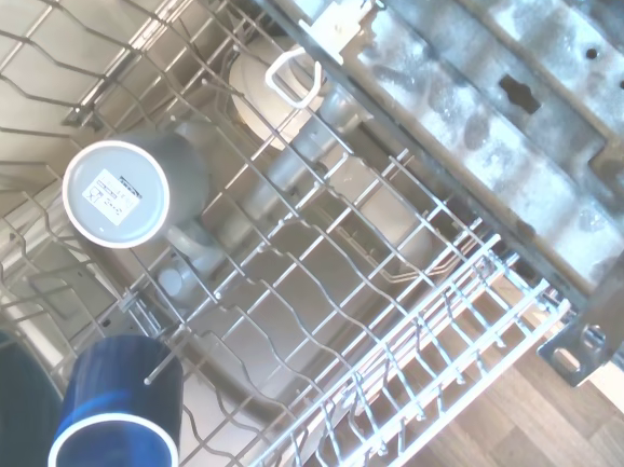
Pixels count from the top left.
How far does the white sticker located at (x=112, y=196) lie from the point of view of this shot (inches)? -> approximately 17.7 inches
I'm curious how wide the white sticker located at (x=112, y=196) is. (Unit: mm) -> approximately 33 millimeters
